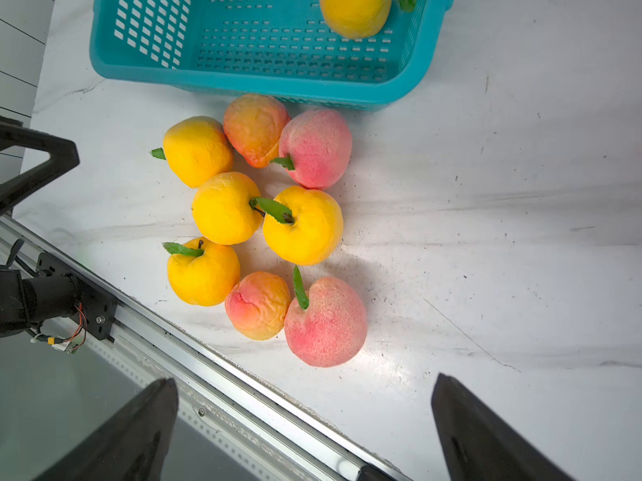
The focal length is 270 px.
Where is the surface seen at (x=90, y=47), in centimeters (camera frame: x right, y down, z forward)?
(-25.3, -19.7, 27.8)

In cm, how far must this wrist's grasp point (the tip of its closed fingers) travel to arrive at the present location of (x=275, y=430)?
28.8

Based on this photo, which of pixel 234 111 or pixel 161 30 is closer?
pixel 234 111

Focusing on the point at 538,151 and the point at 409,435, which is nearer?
the point at 538,151

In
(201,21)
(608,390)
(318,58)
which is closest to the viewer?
(608,390)

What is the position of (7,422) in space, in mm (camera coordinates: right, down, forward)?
(-603, 326, 476)

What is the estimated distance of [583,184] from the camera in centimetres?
24.9

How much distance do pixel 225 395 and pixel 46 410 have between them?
0.384 metres

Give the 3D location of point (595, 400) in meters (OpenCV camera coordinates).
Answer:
(0.231, 0.126, 0.244)

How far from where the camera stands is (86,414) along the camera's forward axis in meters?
0.414

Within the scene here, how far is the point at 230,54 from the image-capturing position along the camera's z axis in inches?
13.76

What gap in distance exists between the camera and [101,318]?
1.292ft

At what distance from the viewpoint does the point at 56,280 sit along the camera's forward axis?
1.267 ft

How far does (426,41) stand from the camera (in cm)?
18.3

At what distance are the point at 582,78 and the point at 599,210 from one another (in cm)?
10.8

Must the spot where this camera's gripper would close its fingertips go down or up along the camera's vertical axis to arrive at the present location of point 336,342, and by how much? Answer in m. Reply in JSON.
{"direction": "down", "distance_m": 0.031}

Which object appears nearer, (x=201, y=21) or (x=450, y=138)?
(x=450, y=138)

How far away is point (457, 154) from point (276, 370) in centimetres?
29.9

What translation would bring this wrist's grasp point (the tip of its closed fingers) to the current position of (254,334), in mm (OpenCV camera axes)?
(-63, 38, 175)

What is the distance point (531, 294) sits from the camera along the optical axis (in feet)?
0.846

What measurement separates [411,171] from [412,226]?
0.053m

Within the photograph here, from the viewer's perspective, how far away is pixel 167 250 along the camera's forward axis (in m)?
0.273

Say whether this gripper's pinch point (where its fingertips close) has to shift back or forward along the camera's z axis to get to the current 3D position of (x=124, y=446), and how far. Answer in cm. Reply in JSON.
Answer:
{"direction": "back", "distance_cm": 2.6}

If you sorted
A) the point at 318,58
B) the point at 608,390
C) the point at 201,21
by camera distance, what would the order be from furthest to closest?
the point at 201,21 > the point at 318,58 > the point at 608,390

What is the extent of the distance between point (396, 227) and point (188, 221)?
277mm

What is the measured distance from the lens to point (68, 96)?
443 mm

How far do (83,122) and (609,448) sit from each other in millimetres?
755
